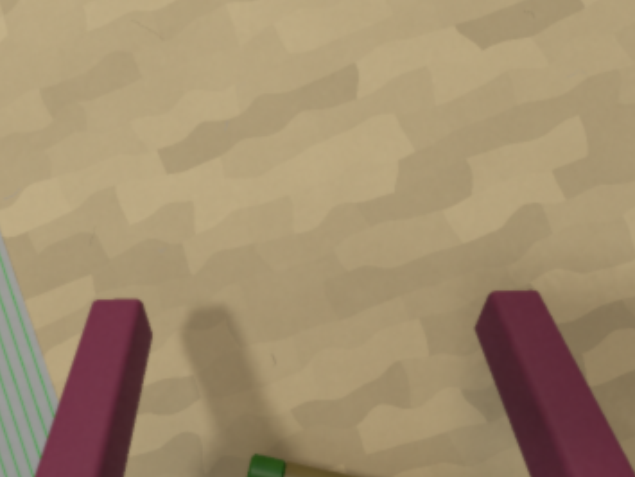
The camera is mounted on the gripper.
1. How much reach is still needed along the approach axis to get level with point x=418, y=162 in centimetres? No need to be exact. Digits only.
5
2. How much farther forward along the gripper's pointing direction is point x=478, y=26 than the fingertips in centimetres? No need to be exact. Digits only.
8
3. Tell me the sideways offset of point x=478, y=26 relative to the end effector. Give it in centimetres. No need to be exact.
6 to the right
